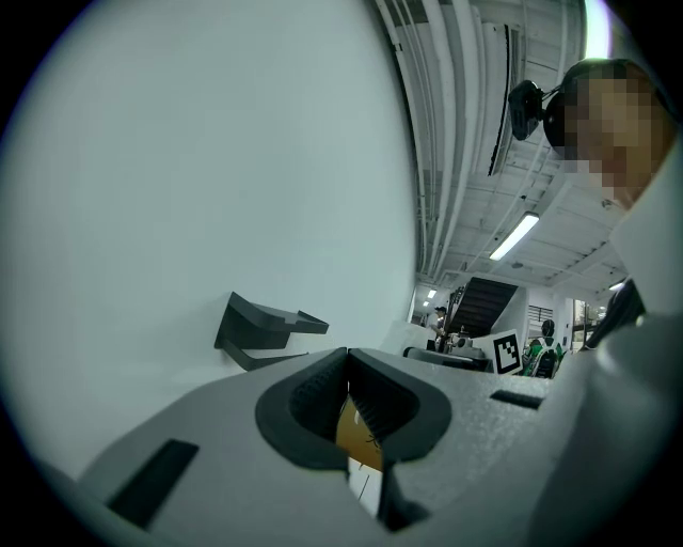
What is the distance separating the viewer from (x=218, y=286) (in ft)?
0.645

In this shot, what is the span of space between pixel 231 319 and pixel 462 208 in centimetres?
273.9

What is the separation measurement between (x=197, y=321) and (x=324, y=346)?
1.354ft

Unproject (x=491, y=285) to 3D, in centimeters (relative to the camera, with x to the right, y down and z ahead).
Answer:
(358.6, 32.8, 308.0)

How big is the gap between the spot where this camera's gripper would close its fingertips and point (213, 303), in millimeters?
211

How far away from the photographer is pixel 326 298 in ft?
1.507

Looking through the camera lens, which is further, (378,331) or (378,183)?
(378,331)

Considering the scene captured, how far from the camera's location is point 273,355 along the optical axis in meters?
0.317

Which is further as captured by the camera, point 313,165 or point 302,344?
point 302,344

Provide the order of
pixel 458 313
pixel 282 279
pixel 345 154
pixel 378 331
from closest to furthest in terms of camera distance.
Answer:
pixel 282 279 < pixel 345 154 < pixel 378 331 < pixel 458 313

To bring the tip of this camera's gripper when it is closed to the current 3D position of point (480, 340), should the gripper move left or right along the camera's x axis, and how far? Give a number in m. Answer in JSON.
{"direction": "right", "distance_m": 0.205}

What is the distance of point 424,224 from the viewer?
6.455 feet

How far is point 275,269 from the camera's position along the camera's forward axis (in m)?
0.286

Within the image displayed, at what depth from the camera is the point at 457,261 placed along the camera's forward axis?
3.140 metres

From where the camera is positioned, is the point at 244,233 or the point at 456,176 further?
the point at 456,176

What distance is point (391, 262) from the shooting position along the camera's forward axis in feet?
3.669

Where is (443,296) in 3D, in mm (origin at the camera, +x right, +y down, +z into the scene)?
(3463, 837, 5014)

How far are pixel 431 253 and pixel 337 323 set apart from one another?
2.873 meters

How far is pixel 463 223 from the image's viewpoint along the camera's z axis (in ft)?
7.111

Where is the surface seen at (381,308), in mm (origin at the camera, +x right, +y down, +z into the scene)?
(281, 264, 1146)

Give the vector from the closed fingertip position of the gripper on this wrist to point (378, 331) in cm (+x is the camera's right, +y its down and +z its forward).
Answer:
(27.5, 42.5, 112.4)

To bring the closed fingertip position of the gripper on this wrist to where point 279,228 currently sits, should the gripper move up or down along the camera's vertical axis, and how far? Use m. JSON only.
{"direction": "up", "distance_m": 0.133}

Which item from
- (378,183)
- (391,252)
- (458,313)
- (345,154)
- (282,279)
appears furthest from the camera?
(458,313)

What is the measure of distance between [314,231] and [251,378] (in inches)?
12.97

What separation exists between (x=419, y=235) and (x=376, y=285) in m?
2.185

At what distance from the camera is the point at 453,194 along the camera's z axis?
1.541 m

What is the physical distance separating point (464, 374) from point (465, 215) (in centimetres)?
277.5
